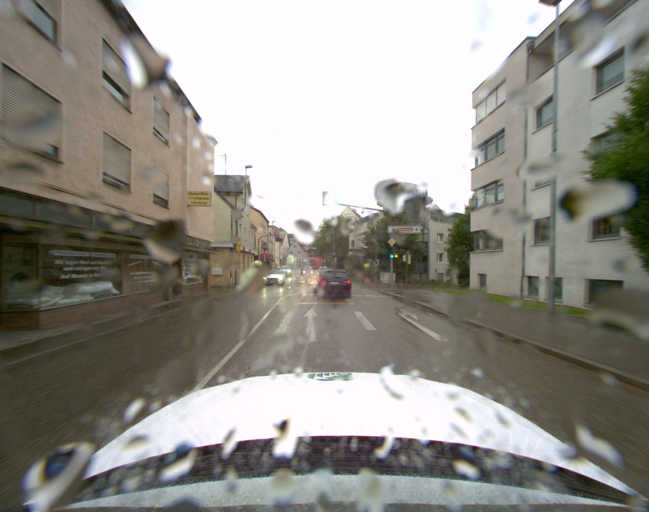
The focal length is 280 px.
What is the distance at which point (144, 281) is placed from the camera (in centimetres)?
1078

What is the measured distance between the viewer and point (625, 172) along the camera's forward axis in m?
7.20

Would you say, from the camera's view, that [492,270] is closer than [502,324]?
No

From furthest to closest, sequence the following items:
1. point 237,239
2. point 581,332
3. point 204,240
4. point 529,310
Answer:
point 237,239, point 204,240, point 529,310, point 581,332

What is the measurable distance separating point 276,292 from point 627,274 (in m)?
16.0

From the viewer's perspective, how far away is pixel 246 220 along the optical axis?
2952cm

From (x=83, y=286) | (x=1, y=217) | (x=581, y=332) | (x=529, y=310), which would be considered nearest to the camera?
(x=1, y=217)

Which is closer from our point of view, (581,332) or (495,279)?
(581,332)

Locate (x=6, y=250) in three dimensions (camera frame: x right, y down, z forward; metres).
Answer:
(-7.27, -0.11, 6.37)

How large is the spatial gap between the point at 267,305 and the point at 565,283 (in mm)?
13363

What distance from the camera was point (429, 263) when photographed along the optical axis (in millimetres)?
43748

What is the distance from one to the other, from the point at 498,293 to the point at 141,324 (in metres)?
18.2

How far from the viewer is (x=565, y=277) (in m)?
12.5

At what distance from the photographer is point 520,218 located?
50.2 feet

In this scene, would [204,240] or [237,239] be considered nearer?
[204,240]

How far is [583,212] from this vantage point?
11850 millimetres

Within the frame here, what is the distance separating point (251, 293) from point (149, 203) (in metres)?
7.65

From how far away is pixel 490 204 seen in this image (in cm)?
1765

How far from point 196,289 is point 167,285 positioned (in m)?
3.82

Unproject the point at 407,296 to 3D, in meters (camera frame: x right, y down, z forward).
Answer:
(4.27, 2.08, 14.17)

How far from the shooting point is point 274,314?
908 cm

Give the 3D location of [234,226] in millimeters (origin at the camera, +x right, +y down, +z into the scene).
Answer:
(-7897, -2514, 24328)

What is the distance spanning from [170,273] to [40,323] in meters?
6.13
